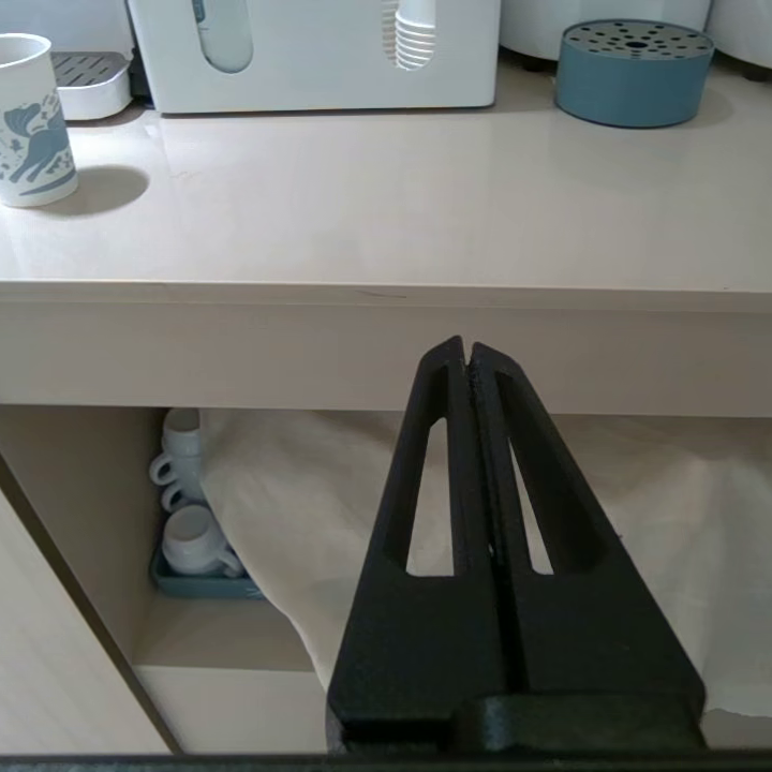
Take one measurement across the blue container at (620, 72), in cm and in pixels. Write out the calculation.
Actual size ≈ 11.1 cm
Opposite edges: (557, 67), (705, 79)
Apparent size = √((705 - 557)² + (79 - 67)²) = 148 px
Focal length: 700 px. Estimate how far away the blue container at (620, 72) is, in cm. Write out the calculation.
Depth = focal length × actual size / apparent size = 700 × 11.1 / 148 = 52.5 cm
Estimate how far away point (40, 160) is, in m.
0.437
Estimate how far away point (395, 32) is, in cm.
52.9
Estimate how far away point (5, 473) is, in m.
0.514
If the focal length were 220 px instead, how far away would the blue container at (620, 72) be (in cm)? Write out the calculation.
Depth = focal length × actual size / apparent size = 220 × 11.1 / 148 = 16.5 cm
